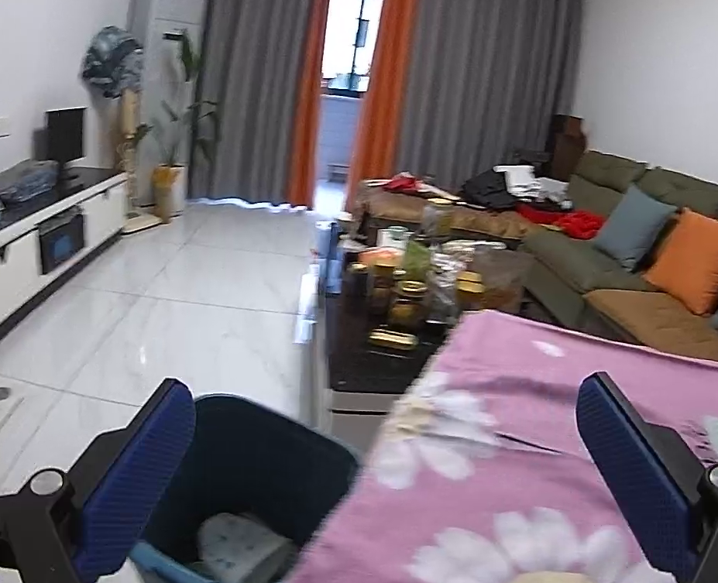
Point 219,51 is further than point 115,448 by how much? around 3.34m
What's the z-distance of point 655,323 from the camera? around 1.70m
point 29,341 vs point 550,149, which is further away point 550,149
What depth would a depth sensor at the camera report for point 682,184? around 2.37m
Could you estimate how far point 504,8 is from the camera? around 3.48m
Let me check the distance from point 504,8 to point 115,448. around 4.41m
